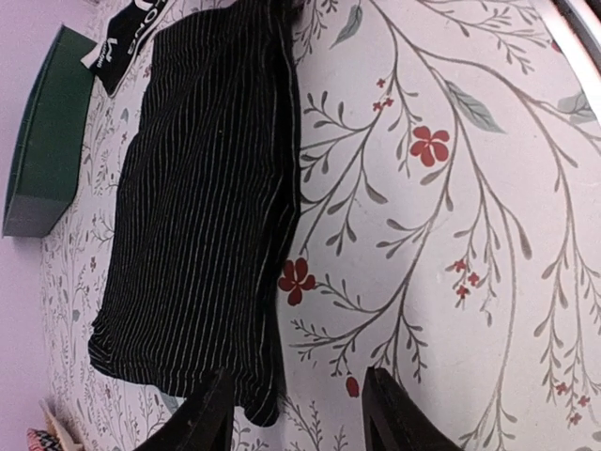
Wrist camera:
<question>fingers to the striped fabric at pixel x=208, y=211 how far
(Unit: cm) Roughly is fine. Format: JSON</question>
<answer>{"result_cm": 10}</answer>
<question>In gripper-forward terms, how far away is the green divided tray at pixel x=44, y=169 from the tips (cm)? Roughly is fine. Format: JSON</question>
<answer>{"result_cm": 23}</answer>
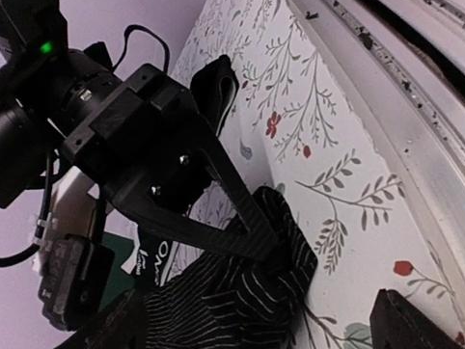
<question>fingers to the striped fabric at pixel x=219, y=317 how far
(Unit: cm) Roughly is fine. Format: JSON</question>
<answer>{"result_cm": 8}</answer>
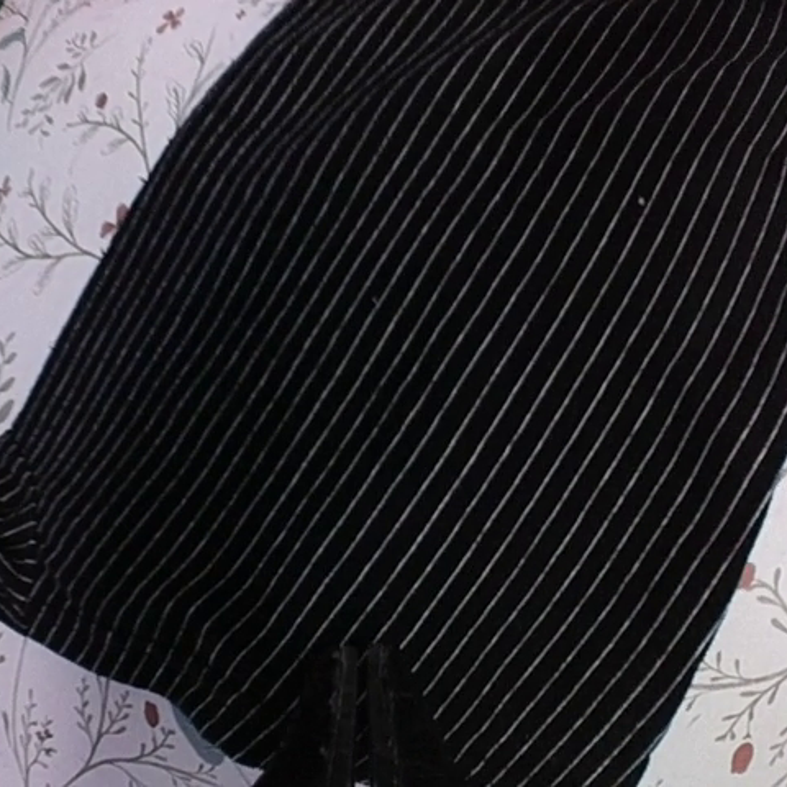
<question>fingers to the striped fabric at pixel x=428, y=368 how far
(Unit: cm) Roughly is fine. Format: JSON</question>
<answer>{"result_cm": 6}</answer>
